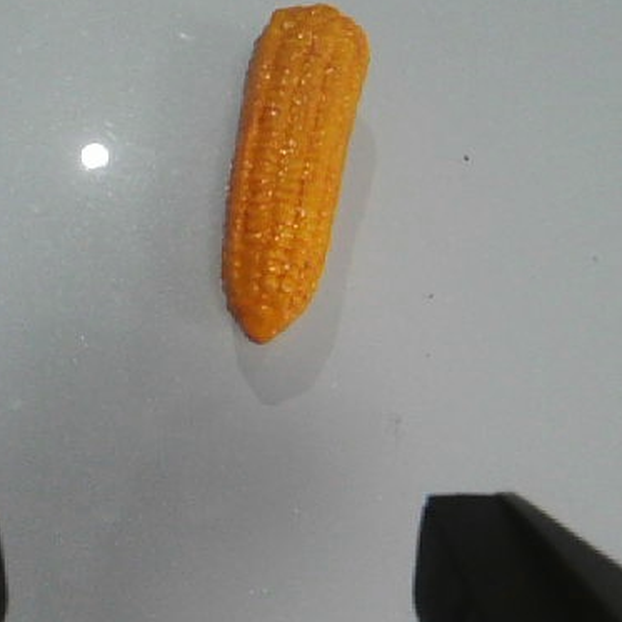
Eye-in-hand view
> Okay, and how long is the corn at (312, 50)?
0.133 m
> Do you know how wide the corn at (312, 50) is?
0.040 m
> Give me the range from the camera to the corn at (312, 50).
0.313 m
